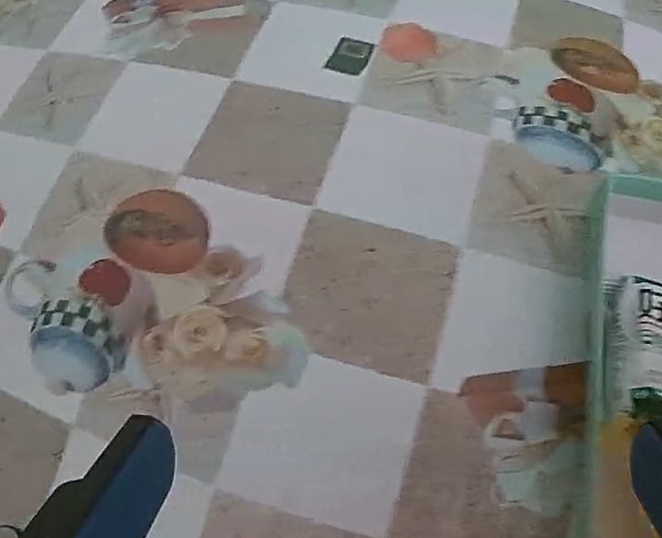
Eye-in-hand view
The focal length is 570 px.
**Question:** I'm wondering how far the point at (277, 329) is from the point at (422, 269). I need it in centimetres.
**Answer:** Approx. 6.3 centimetres.

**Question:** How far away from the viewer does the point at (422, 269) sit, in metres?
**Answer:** Approx. 0.229 metres.

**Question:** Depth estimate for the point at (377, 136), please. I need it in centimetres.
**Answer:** Approx. 25.7 centimetres.

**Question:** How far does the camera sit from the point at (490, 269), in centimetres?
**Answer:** Approx. 22.7 centimetres.

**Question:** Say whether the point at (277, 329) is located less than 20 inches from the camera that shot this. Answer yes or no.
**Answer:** Yes.

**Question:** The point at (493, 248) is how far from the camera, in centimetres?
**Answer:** Approx. 23.1 centimetres.

